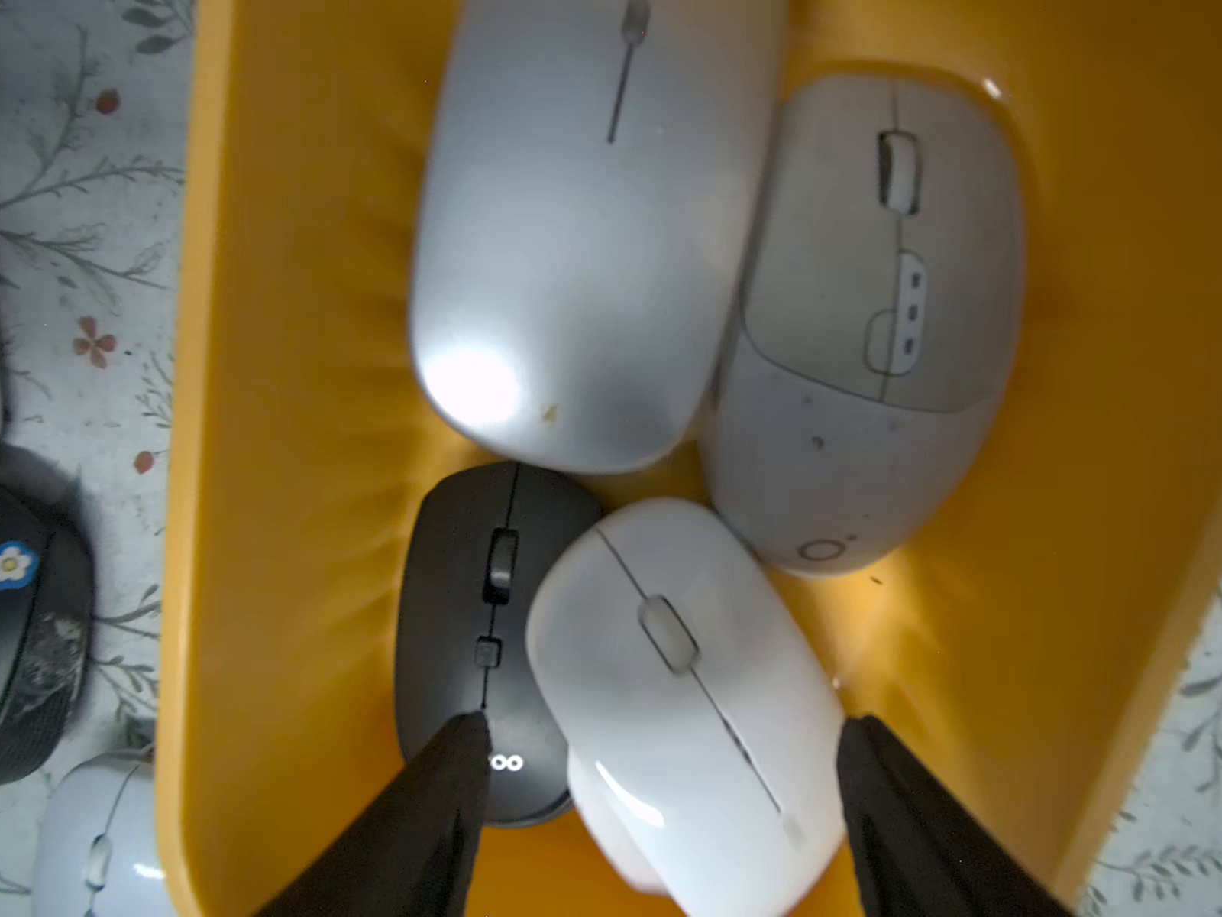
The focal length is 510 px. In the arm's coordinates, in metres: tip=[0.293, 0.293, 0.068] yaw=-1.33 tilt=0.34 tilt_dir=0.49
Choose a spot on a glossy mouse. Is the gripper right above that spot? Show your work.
Glossy mouse: at (607, 106)
Spot straight below the gripper: (680, 683)
Offset right in the image: about -0.012 m
Offset up in the image: about 0.104 m
Image right, in the arm's axes = (cos(yaw), sin(yaw)) = (cos(-1.33), sin(-1.33)) = (0.238, -0.971)
Image up, in the arm's axes = (-sin(yaw), cos(yaw)) = (0.971, 0.238)
Move = offset right * image right + offset up * image up = -0.012 * (0.238, -0.971) + 0.104 * (0.971, 0.238) = (0.098, 0.036) m
Target = tip + move = (0.293, 0.293) + (0.098, 0.036) = (0.391, 0.329) m
Length of the move = sqrt(0.098^2 + 0.036^2) = 0.104 m
Lined up (within 0.02 m)? 0.104 >= 0.02, so no
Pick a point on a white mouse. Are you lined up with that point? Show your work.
White mouse: at (871, 348)
Spot straight below the gripper: (680, 683)
Offset right in the image: about 0.038 m
Offset up in the image: about 0.068 m
Image right, in the arm's axes = (cos(yaw), sin(yaw)) = (cos(-1.33), sin(-1.33)) = (0.238, -0.971)
Image up, in the arm's axes = (-sin(yaw), cos(yaw)) = (0.971, 0.238)
Move = offset right * image right + offset up * image up = 0.038 * (0.238, -0.971) + 0.068 * (0.971, 0.238) = (0.075, -0.021) m
Target = tip + move = (0.293, 0.293) + (0.075, -0.021) = (0.368, 0.272) m
Length of the move = sqrt(0.075^2 + (-0.021)^2) = 0.078 m
Lined up (within 0.02 m)? 0.078 >= 0.02, so no
